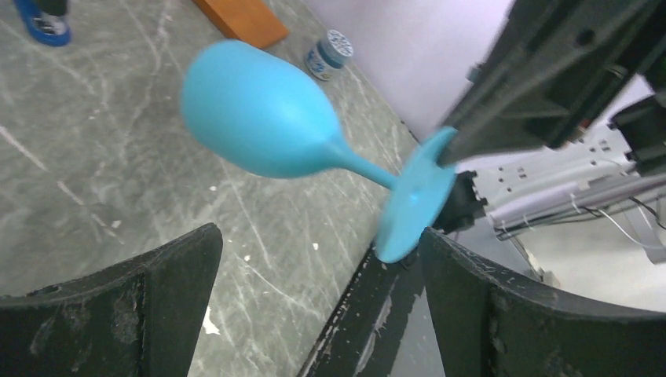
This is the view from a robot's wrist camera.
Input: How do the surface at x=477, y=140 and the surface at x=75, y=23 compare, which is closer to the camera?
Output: The surface at x=477, y=140.
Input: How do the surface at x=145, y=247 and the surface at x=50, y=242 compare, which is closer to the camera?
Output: The surface at x=50, y=242.
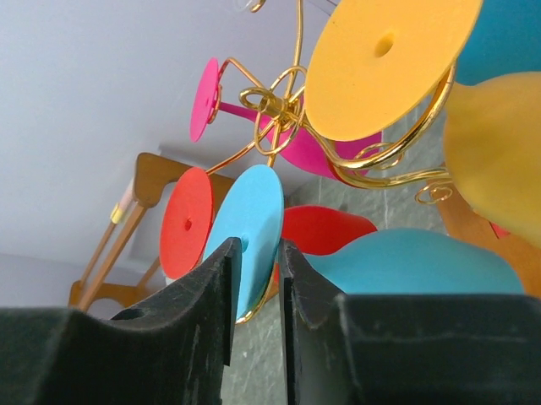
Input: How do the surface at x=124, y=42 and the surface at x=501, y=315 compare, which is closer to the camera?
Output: The surface at x=501, y=315.
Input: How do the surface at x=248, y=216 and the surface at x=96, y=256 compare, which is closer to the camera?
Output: The surface at x=248, y=216.
